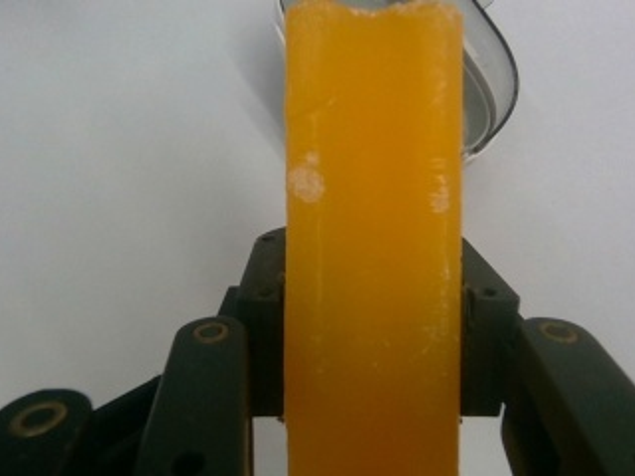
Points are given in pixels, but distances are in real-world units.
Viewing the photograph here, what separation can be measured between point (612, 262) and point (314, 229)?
236 mm

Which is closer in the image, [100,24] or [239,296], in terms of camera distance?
[239,296]

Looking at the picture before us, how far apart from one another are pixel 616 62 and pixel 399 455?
11.75 inches

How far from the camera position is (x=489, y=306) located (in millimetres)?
76

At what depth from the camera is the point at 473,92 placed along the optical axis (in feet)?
0.677

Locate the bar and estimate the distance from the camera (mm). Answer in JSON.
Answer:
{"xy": [374, 149], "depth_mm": 73}

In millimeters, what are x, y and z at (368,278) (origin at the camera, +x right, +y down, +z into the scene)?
(9, 7, 74)

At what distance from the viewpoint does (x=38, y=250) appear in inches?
8.70

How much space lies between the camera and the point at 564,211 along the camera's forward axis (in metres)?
0.245

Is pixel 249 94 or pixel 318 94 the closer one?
pixel 318 94

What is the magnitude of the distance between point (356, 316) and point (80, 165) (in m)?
0.213

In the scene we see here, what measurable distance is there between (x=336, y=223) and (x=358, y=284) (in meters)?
0.011

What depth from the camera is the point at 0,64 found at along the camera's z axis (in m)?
0.240

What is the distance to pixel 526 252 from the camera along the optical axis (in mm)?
238

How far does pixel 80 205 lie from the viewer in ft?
0.746

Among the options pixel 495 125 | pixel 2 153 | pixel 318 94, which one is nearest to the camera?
pixel 318 94

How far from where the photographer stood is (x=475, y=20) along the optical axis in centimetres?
19.8

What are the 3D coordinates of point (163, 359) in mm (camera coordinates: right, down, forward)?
(-76, 61, 215)
